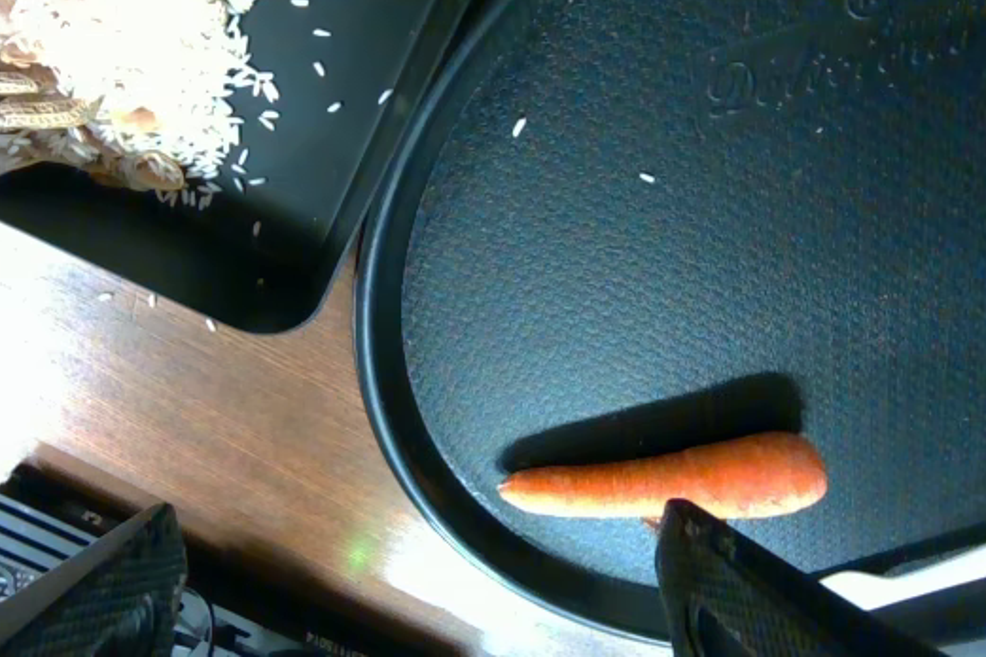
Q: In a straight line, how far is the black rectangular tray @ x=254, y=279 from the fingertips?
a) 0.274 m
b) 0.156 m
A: b
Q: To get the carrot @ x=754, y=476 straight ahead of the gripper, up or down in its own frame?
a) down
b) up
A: a
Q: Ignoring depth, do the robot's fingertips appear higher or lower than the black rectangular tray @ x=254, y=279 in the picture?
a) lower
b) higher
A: a
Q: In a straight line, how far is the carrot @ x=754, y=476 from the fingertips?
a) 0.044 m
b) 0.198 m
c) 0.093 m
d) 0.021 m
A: b
